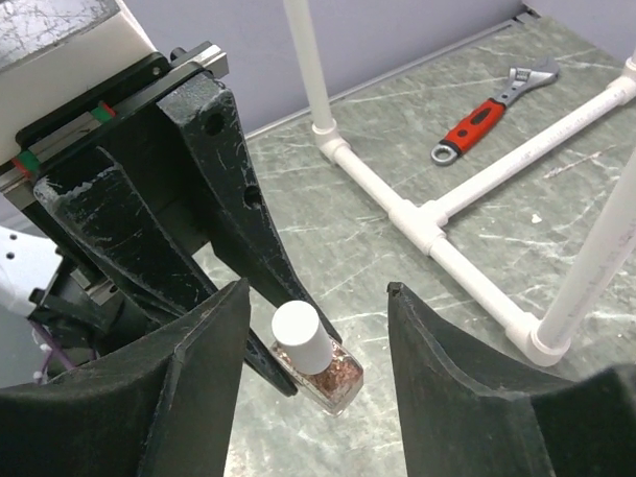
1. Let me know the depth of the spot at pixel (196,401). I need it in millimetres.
~93 mm
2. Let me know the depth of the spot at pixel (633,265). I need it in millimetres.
~466 mm
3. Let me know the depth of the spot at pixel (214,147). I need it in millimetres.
~147 mm
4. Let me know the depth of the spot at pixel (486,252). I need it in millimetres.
~510 mm
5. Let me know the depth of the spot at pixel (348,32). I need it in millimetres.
~689 mm
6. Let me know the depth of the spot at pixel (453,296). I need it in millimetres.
~488 mm
